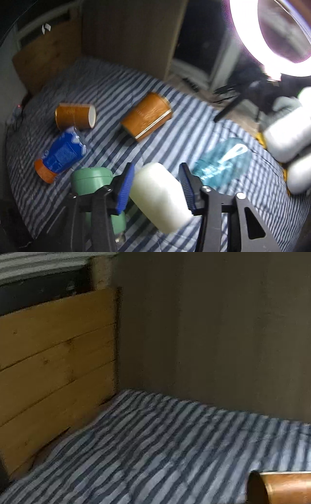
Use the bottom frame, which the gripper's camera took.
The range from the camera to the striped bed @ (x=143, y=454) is 52.6 cm.
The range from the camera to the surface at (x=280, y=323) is 56.9 cm.
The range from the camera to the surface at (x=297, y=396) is 57.1 cm.
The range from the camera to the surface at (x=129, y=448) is 55.0 cm.
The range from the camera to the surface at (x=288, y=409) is 58.6 cm.
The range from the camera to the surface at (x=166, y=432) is 59.3 cm.
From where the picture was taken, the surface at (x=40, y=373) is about 60.7 cm away.
